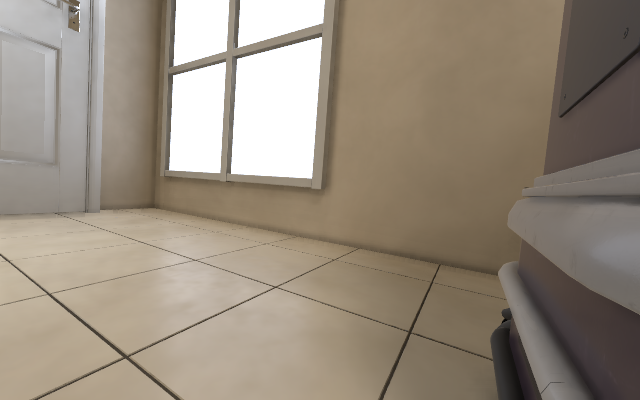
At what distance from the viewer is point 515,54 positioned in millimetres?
783

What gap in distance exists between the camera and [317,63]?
3.687ft

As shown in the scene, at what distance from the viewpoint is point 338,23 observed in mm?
1080

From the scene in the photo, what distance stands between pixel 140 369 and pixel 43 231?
101.3 centimetres

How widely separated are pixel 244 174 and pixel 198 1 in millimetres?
1106

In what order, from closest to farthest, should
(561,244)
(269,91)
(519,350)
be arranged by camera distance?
(561,244) → (519,350) → (269,91)

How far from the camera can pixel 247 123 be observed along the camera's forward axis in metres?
1.34

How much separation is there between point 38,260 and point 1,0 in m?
1.27

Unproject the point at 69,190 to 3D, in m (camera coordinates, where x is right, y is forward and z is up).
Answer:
(-1.302, 1.341, 0.049)

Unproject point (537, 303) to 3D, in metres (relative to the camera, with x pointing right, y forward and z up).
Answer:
(0.156, 0.185, -0.074)

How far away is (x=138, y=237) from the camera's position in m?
0.96

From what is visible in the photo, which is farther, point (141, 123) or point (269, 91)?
point (141, 123)

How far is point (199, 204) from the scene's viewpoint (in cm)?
155.8

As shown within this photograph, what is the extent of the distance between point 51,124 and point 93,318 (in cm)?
139.8

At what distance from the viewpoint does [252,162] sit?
1324 mm

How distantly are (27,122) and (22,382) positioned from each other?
58.45 inches

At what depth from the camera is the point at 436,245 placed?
900mm

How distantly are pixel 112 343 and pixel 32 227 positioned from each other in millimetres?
1035

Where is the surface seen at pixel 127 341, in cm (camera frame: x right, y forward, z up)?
(-27.4, 36.7, -20.2)

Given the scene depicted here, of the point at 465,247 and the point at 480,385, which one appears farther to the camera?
the point at 465,247

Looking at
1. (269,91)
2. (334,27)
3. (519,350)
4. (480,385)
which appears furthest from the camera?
(269,91)

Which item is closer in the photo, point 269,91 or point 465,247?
point 465,247

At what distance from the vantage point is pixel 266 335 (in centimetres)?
40.6
